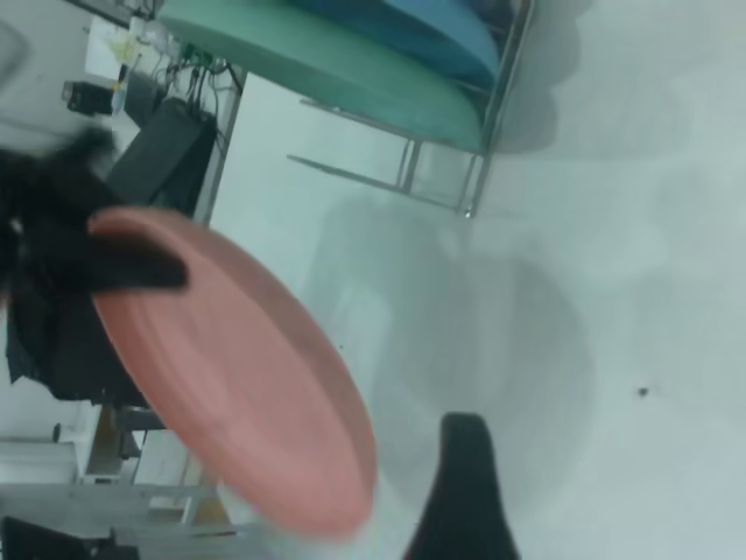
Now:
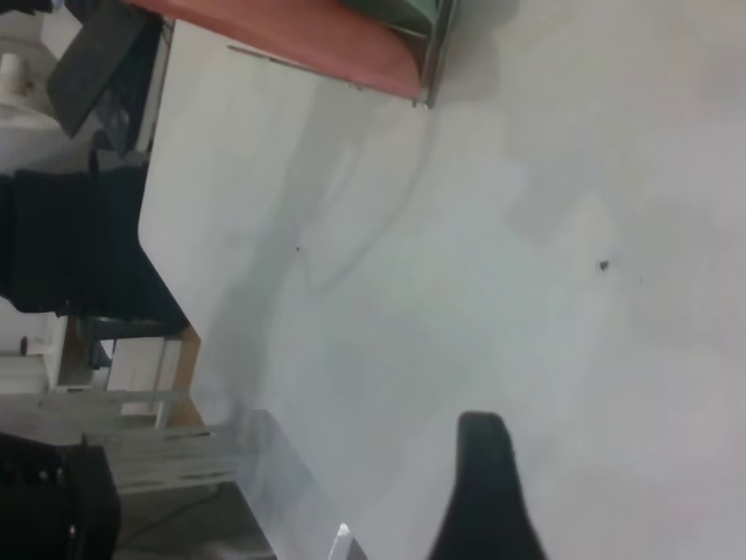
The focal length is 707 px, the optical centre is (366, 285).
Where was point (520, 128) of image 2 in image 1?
[559, 254]
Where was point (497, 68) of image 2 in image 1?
[537, 196]
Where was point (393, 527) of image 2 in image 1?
out of view
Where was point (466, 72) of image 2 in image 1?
[508, 199]
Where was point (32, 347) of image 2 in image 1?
[64, 434]
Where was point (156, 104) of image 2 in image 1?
[207, 206]
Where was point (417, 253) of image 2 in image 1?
[458, 367]
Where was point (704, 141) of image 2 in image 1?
[740, 278]
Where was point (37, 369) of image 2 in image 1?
[68, 457]
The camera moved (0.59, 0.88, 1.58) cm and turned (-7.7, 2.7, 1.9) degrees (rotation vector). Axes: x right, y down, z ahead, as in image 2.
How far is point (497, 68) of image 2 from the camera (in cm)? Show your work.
In image 1: (537, 196)
Lens distortion: small
Corrected for the turn = (537, 196) rotated by (7.7, -2.7, -1.9) degrees = (501, 93)
Disparity in y = 93 - 68 = 25 px
Pixels from centre = 93 - 285 = -192 px
Depth = (focal length * move down - pixels from centre * move ahead) / disparity = (707 * 0.88 - (-192) * 1.58) / 25 = (622.16 - (-303.36)) / 25 = 925.52 / 25 = 37.0 cm
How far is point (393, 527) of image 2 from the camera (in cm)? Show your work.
In image 1: out of view, so can't triangulate
Estimated depth ~ 43.3 cm
